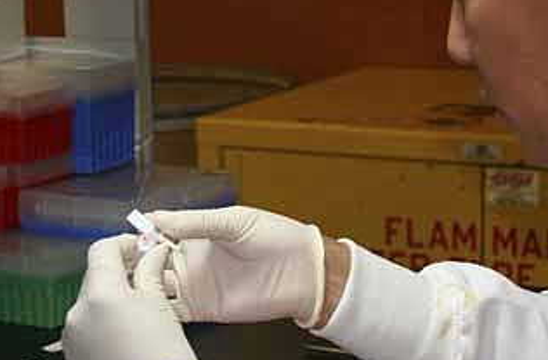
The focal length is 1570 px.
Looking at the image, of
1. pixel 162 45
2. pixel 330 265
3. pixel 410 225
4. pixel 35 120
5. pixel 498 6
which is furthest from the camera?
pixel 162 45

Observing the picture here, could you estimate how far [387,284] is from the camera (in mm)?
1432

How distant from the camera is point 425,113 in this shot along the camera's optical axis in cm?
285

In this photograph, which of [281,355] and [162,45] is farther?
[162,45]

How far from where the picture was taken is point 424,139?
2688 millimetres

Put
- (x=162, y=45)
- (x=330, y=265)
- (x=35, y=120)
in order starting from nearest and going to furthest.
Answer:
(x=330, y=265)
(x=35, y=120)
(x=162, y=45)

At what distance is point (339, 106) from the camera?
9.64ft

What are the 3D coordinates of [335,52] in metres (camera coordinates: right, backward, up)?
(0.14, -3.60, 0.29)

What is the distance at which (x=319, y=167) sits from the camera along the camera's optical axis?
110 inches

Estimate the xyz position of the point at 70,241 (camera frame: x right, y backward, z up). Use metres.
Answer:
(-0.24, -1.83, -0.07)

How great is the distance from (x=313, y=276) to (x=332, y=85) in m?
1.77

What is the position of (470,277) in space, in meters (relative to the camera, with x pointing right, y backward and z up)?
(0.19, -1.50, -0.09)

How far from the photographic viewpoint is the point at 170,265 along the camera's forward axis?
1459 mm

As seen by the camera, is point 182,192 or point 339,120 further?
point 339,120

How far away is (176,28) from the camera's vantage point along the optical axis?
3743mm

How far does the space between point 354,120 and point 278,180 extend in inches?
7.0

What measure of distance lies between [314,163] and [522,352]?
4.47ft

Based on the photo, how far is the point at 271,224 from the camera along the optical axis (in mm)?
1439

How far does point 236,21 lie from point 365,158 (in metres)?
1.01

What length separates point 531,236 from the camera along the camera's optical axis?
8.72 feet

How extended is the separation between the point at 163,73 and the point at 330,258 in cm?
221

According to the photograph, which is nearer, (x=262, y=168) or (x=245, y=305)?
(x=245, y=305)

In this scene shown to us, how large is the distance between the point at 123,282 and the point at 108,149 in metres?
0.77
